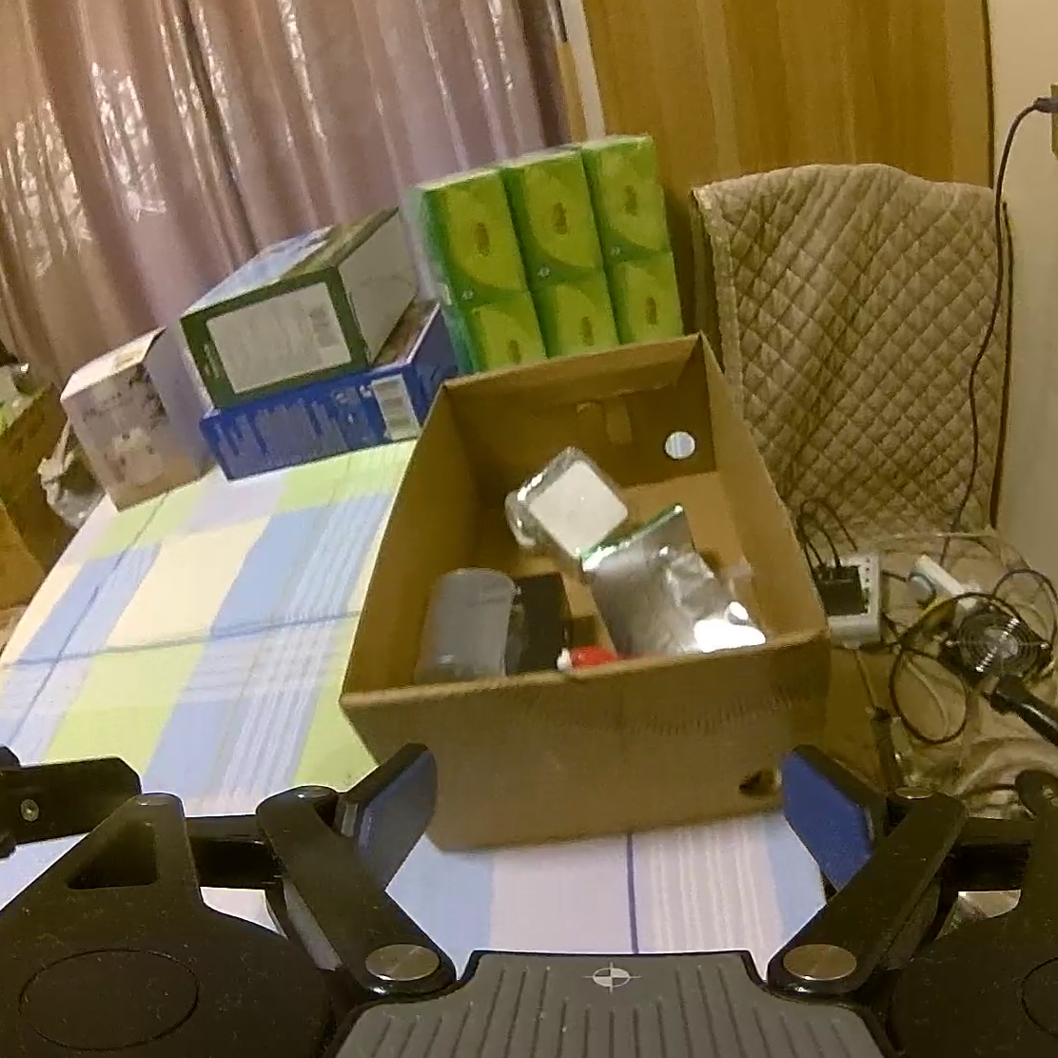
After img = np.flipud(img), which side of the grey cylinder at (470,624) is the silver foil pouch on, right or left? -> right
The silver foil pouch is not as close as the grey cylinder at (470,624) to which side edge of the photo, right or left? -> left
